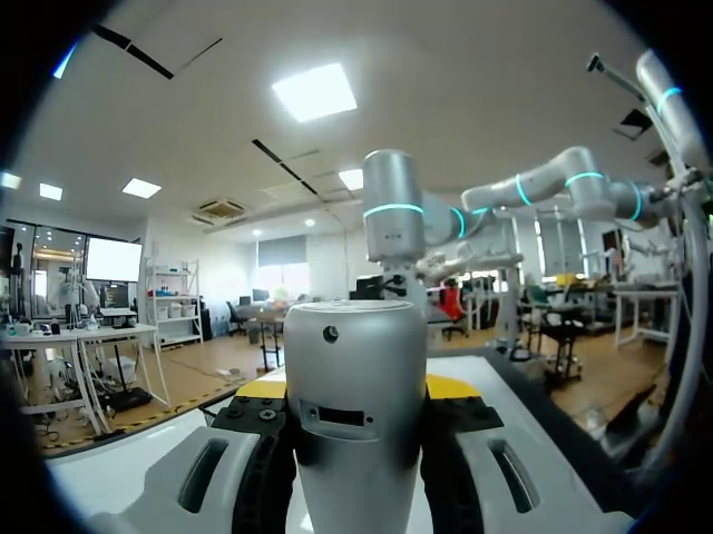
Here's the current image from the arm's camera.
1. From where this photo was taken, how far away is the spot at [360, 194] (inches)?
153.6 inches
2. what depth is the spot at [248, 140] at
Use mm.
2055 millimetres
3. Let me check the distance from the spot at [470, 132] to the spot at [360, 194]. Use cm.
219.5 centimetres
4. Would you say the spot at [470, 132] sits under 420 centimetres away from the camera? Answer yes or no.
yes
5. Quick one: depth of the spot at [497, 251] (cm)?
191.8 centimetres
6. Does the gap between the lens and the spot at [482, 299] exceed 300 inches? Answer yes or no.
no
